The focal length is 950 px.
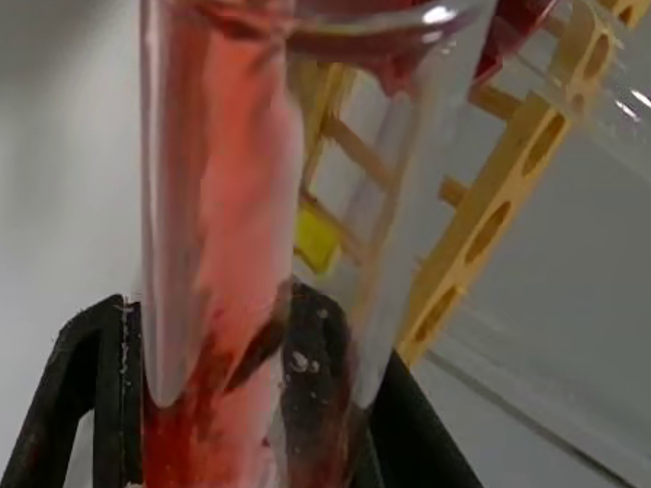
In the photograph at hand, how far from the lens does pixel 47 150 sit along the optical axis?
241 mm

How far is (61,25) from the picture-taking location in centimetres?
22.1

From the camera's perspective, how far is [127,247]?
30.7 cm

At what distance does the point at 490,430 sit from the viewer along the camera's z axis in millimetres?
518

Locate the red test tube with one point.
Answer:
[218,267]

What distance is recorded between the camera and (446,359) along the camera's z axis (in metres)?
0.53

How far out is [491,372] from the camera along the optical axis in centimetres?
51.6

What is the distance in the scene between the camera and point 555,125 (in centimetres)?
29.7

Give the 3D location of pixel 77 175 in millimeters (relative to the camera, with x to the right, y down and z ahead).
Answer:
(-69, -19, 259)

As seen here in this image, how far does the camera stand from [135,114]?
27.0 cm
